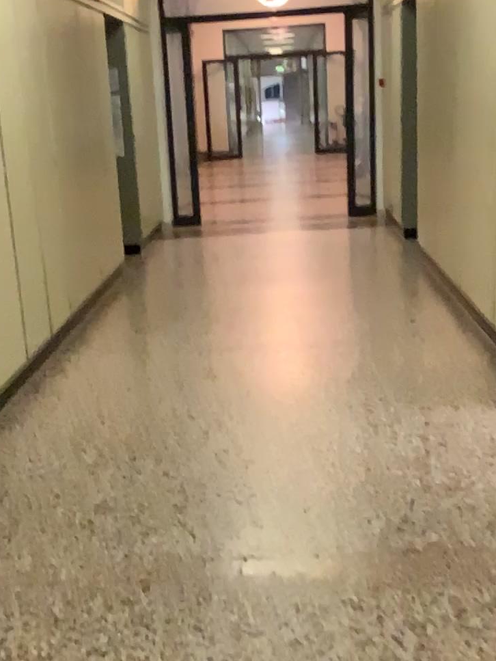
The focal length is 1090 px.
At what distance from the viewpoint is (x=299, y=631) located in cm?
307

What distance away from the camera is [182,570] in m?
3.52

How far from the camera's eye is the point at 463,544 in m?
3.60

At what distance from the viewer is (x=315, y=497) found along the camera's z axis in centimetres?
409
